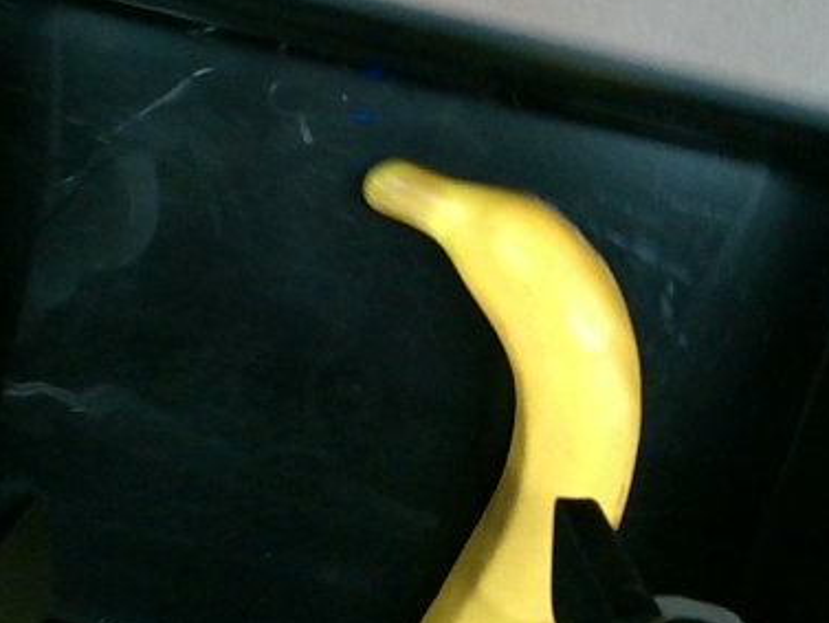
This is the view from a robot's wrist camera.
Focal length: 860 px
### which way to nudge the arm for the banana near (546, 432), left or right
right

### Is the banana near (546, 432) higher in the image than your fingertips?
yes

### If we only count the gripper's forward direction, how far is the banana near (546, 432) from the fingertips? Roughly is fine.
8 cm

